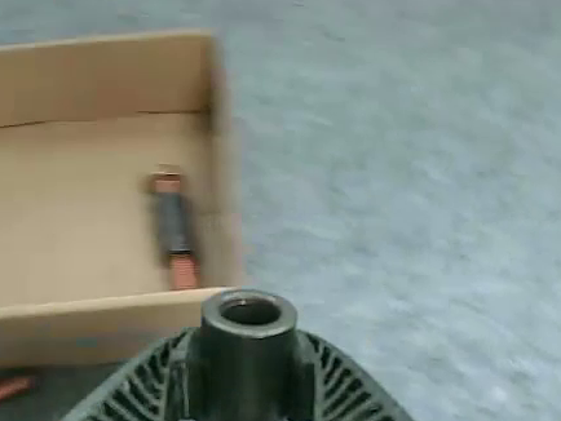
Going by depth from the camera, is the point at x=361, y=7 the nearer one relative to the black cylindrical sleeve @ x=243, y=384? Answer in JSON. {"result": false}
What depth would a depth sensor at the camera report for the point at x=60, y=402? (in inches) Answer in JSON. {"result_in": 9.5}
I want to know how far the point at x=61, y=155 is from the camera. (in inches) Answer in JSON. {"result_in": 12.6}
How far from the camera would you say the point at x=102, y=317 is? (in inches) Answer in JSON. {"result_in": 8.4}
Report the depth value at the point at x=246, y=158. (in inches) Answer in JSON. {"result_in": 12.5}
